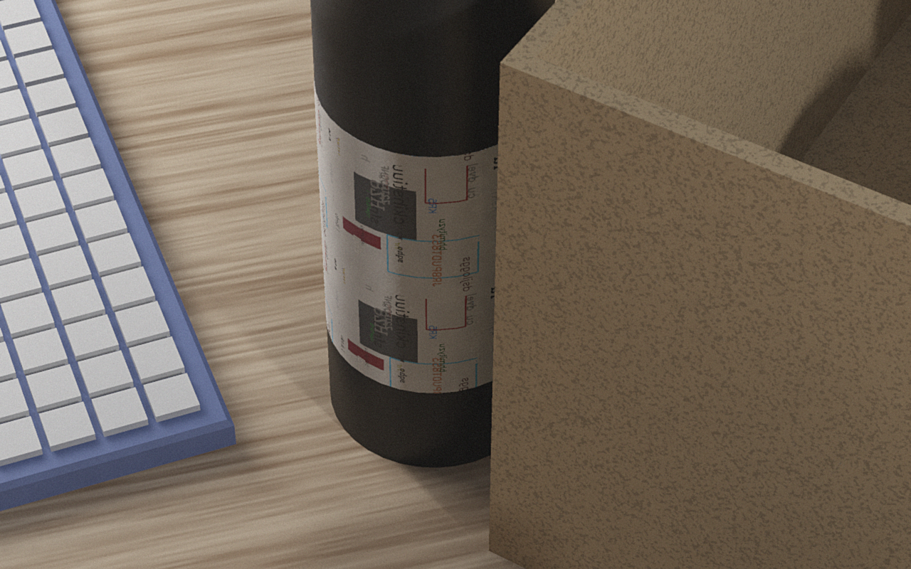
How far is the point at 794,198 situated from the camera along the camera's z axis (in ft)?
2.064

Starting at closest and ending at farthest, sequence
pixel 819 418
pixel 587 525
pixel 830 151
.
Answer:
pixel 819 418 → pixel 587 525 → pixel 830 151

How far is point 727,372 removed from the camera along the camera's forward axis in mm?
689

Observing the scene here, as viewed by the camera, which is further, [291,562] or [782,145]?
[782,145]

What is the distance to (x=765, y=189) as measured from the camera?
24.92 inches

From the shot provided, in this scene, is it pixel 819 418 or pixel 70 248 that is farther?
pixel 70 248

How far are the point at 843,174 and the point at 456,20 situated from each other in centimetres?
28.7

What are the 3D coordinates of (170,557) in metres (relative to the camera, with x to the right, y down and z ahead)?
(-0.097, 0.093, 0.813)

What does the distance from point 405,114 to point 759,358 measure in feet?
0.435

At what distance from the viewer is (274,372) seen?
872mm

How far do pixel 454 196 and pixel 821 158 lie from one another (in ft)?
0.825

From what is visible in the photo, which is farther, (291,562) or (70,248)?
(70,248)

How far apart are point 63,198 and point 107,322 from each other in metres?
0.072

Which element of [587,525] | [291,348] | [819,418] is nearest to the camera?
[819,418]

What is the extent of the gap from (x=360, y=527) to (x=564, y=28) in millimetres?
227

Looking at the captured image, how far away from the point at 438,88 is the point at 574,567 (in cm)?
17.9

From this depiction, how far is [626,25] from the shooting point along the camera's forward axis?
71.3 centimetres

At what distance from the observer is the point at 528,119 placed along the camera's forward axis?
2.185 feet

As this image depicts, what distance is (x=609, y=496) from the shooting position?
75.8 cm

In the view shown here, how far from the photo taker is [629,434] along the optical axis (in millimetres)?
732

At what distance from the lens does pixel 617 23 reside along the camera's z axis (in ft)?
2.313

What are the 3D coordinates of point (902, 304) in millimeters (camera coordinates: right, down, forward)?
(119, 5, 633)

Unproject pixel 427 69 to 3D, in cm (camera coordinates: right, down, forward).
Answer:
(-0.8, -6.4, 70.8)
